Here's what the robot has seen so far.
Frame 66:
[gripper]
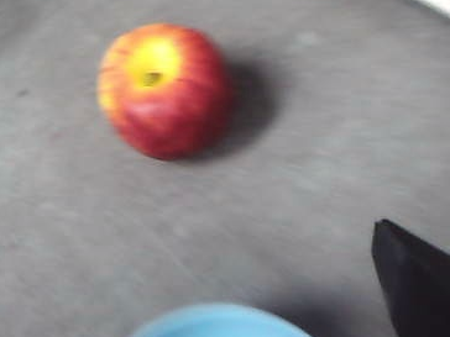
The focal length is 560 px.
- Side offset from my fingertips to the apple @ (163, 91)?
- 0.4 inches left
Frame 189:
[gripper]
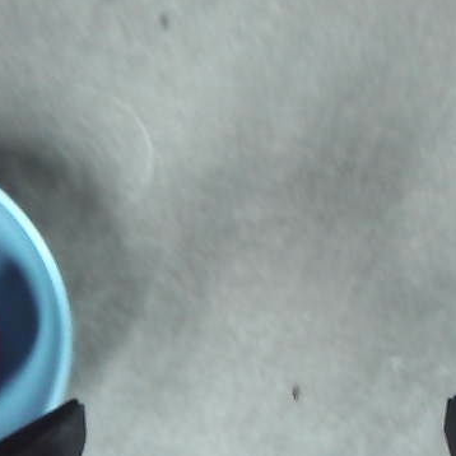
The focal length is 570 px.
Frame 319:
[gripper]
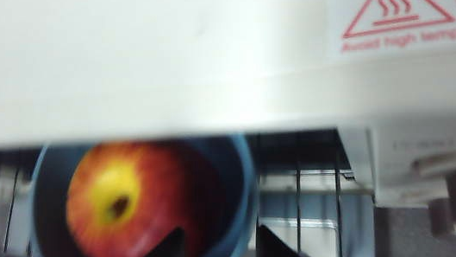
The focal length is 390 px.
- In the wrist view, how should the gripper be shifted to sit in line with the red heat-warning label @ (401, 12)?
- 1.4 inches right; 2.7 inches up
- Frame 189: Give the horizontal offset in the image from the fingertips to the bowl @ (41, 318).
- 3.1 inches left
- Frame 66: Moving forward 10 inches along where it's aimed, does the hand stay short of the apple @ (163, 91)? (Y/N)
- N
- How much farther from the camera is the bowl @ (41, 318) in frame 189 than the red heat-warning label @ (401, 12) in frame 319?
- 4.8 inches
